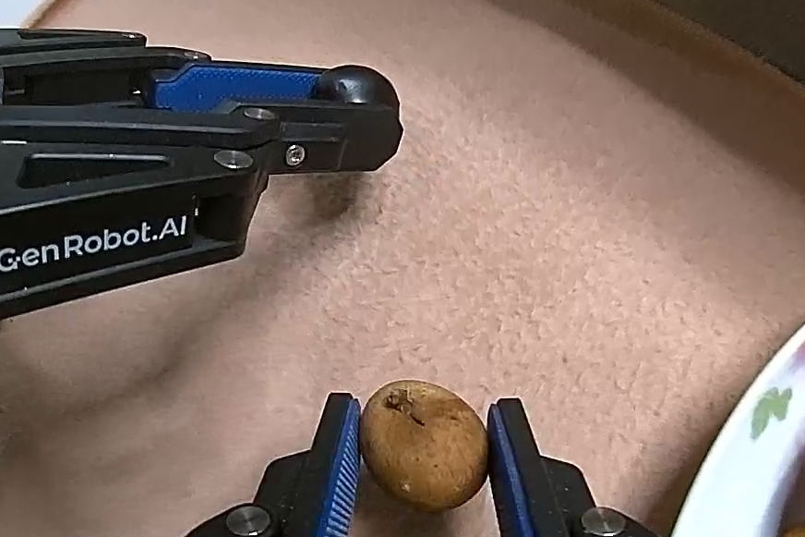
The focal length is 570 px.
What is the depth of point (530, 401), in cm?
15.4
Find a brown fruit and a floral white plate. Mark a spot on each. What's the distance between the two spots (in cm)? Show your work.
Brown fruit: at (426, 443), depth ≈ 10.8 cm
Floral white plate: at (764, 471), depth ≈ 11.5 cm
Difference in the image plane ≈ 8.5 cm
Depth difference = 11.5 − 10.8 = 0.7 cm
Total distance = √(difference in the image plane² + depth difference²) = √(8.5² + 0.7²) = 8.5 cm
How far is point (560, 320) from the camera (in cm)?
16.0
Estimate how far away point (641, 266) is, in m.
0.160
